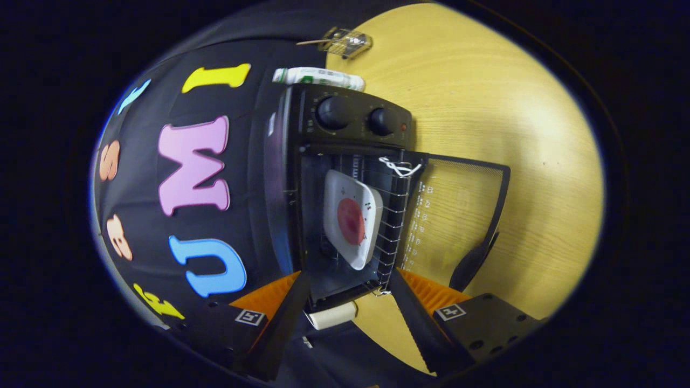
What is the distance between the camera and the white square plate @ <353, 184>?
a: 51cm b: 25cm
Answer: b
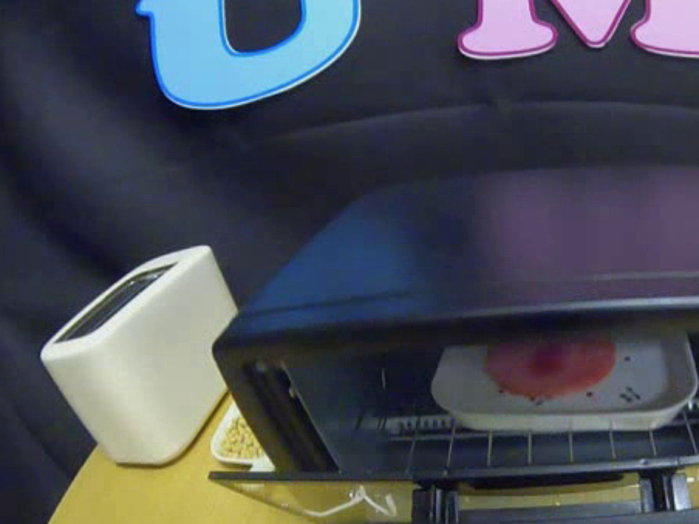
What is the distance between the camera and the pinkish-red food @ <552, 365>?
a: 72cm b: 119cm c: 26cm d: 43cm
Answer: c
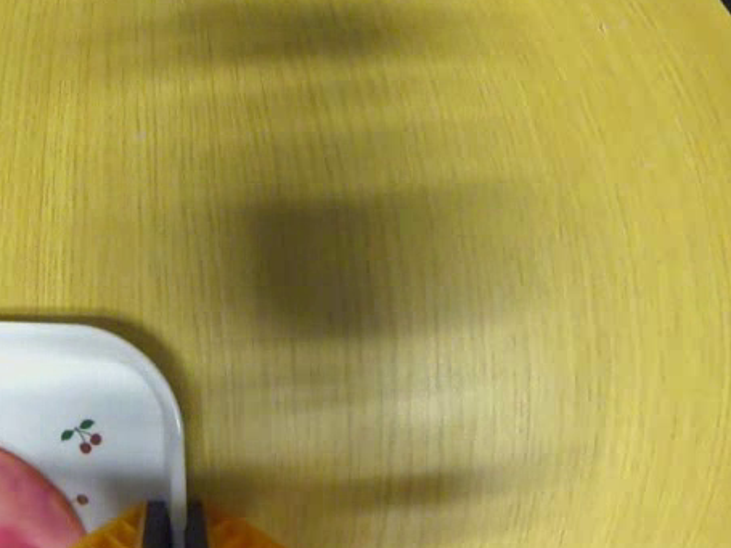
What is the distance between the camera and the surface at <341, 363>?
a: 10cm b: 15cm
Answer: b
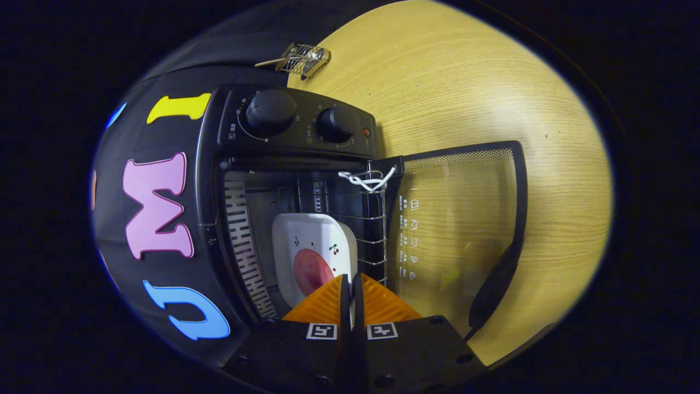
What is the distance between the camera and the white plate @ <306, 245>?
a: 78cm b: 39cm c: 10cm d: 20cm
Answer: d
